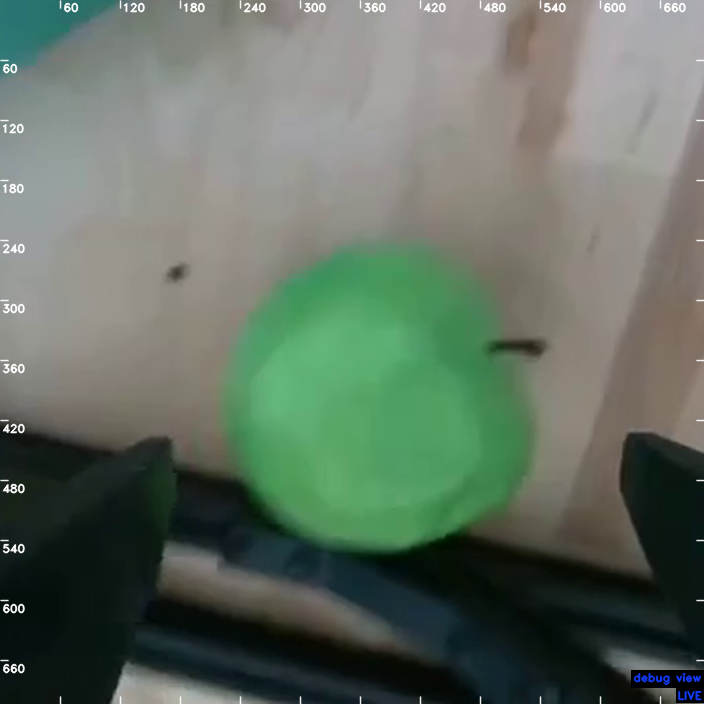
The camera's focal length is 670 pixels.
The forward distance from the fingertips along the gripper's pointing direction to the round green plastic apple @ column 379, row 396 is 3.8 centimetres.
